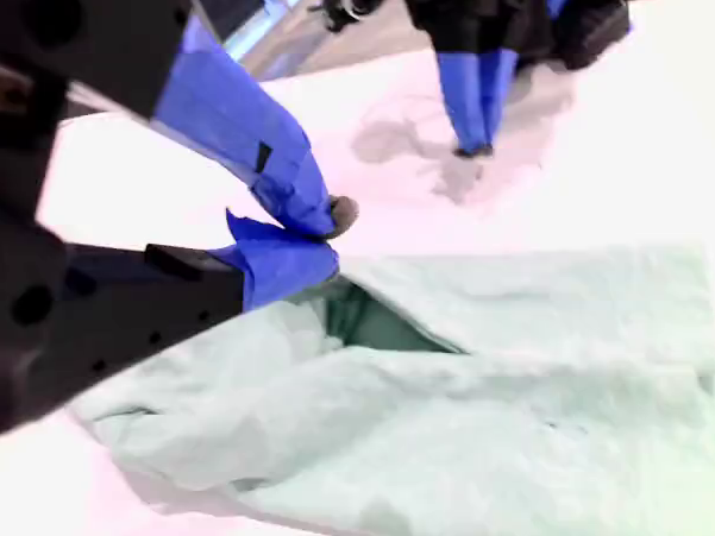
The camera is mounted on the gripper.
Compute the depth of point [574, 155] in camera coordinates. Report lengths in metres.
0.237 metres
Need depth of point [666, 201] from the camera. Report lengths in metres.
0.196 metres
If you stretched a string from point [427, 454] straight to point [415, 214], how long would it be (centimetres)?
13.1 centimetres
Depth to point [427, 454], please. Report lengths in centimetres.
15.8 centimetres
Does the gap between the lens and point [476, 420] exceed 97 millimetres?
Yes
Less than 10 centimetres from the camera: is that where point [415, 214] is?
No
